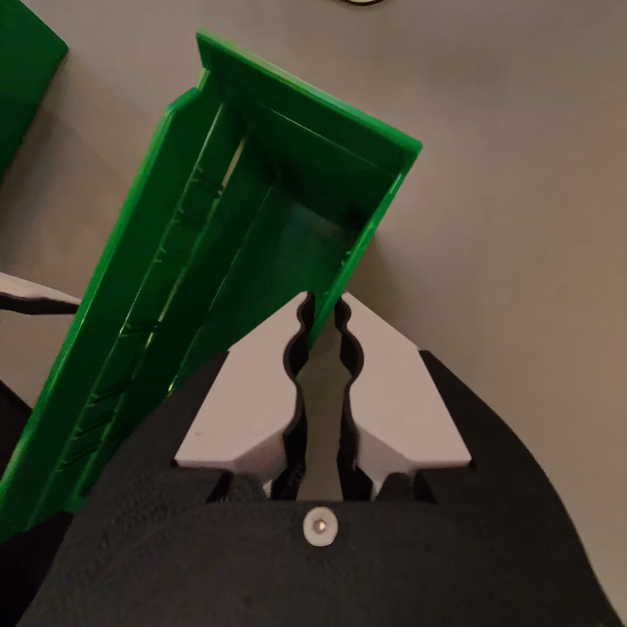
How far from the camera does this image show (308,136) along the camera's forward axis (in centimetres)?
15.3

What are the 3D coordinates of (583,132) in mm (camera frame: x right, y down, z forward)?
(171, -114, 184)

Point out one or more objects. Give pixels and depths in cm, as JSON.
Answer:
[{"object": "green bin", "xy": [216, 259], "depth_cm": 21.3}, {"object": "plain grey table", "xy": [544, 159], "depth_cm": 18.9}]

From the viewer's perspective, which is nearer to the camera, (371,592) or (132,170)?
(371,592)

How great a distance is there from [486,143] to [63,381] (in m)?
0.288

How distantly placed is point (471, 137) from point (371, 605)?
0.250 metres

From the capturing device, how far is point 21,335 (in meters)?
0.320

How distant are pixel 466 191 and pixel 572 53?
102 mm

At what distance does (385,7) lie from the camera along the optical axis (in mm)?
223

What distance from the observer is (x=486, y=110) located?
0.201m

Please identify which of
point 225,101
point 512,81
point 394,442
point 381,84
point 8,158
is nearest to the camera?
point 394,442

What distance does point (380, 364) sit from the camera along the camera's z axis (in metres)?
0.088

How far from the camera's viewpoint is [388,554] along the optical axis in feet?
0.146

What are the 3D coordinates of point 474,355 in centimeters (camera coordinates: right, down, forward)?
(11.1, 2.9, 19.7)

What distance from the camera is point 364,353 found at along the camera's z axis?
0.302 feet

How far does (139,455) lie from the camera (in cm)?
6.5

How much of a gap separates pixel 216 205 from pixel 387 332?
14.0 centimetres

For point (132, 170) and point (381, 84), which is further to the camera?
point (132, 170)
